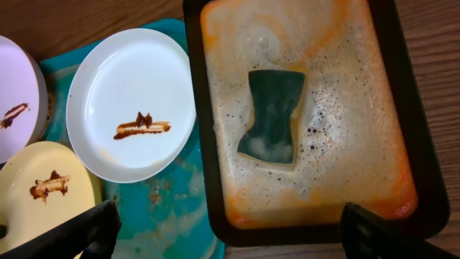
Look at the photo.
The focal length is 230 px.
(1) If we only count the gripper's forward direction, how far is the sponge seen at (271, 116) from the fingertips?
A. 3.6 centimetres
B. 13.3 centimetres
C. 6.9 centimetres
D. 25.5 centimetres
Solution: B
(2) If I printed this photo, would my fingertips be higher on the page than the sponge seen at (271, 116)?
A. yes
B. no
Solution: B
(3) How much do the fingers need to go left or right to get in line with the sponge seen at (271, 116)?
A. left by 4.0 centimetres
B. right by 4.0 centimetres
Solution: B
